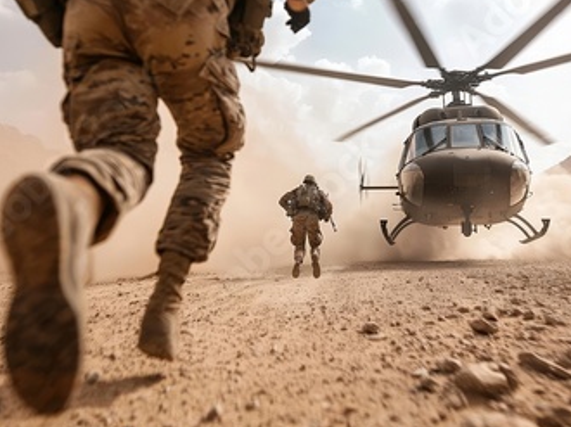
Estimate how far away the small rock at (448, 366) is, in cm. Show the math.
Edges: (434, 366), (461, 366)
True size ≈ 8.0 cm
Size in pixels = 461 − 434 = 27 px
Focal length ≈ 420 px
Distance from the camera = focal length × true size ÷ size in pixels = 420 × 8.0 ÷ 27 = 124.4 cm
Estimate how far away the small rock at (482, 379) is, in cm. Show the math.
Edges: (453, 377), (510, 382)
True size ≈ 14.6 cm
Size in pixels = √((510 − 453)² + (382 − 377)²) = 57 px
Distance from the camera = focal length × true size ÷ size in pixels = 420 × 14.6 ÷ 57 = 107.6 cm
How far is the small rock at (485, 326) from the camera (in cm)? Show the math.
Edges: (470, 326), (496, 326)
True size ≈ 10.4 cm
Size in pixels = 496 − 470 = 26 px
Distance from the camera = focal length × true size ÷ size in pixels = 420 × 10.4 ÷ 26 = 168.0 cm
